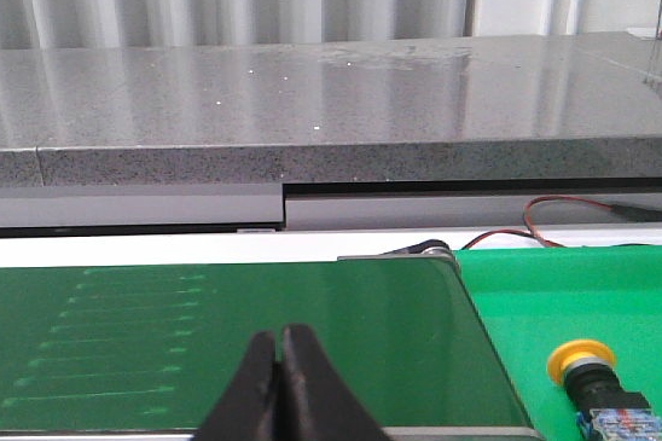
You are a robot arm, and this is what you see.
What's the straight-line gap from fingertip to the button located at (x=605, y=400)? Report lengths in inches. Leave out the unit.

9.3

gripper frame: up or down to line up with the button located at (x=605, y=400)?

down

